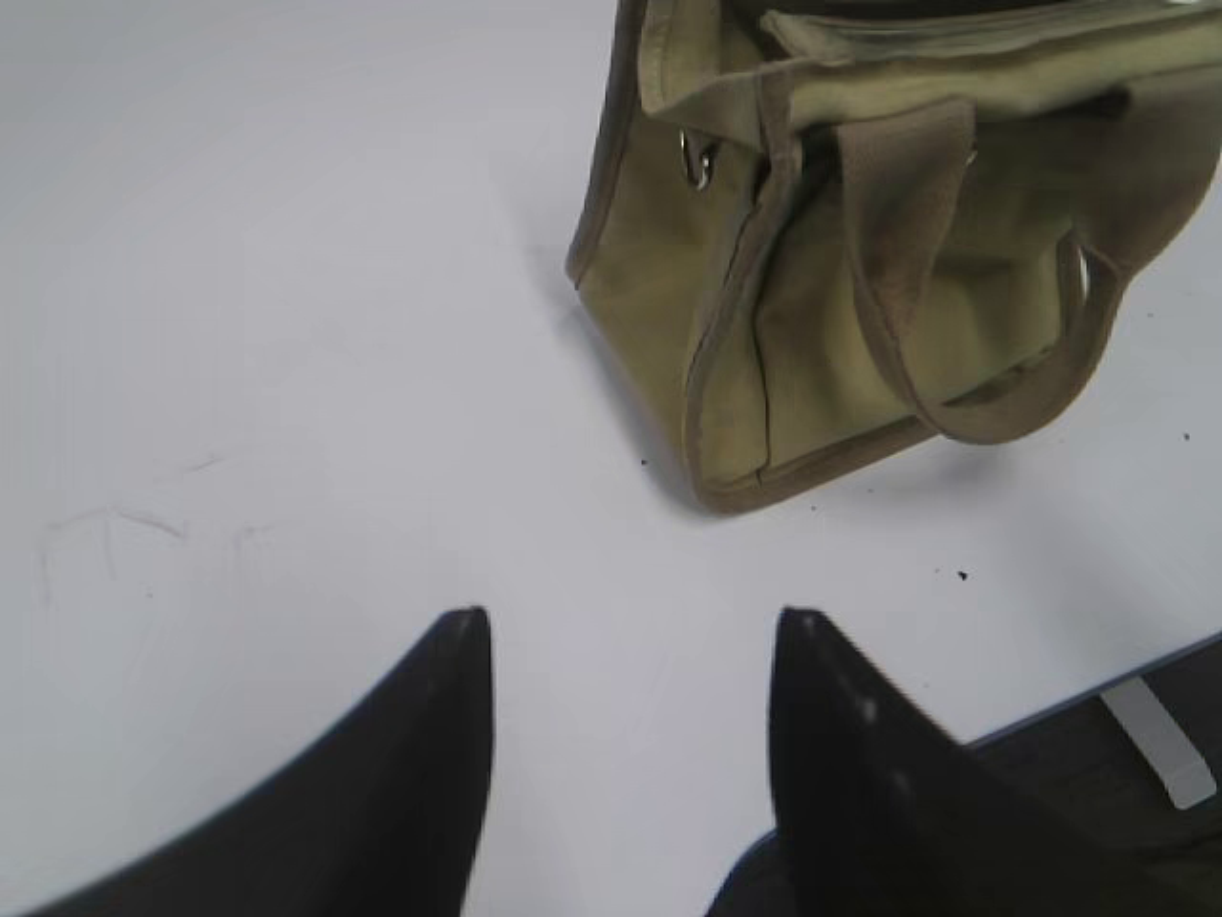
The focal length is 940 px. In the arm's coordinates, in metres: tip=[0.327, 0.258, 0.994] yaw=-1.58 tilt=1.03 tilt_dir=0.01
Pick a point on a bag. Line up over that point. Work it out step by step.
Bag: pixel (860, 287)
Where the gripper would land: below the picture
Gap right in the picture ~ 0.073 m
Gap up in the picture ~ 0.178 m
Picture right, in the arm's axes = (cos(yaw), sin(yaw)) = (cos(-1.58), sin(-1.58)) = (-0.009, -1.000)
Picture up, in the arm's axes = (-sin(yaw), cos(yaw)) = (1.000, -0.009)
Move = gap right * picture right + gap up * picture up = 0.073 * (-0.009, -1.000) + 0.178 * (1.000, -0.009) = (0.177, -0.075) m
New position = tip + move = (0.327, 0.258) + (0.177, -0.075) = (0.504, 0.183) m
Length of the move = sqrt(0.177**2 + (-0.075)**2) = 0.192 m
Lined up before the move (within 0.02 m)? 0.192 >= 0.02, so no
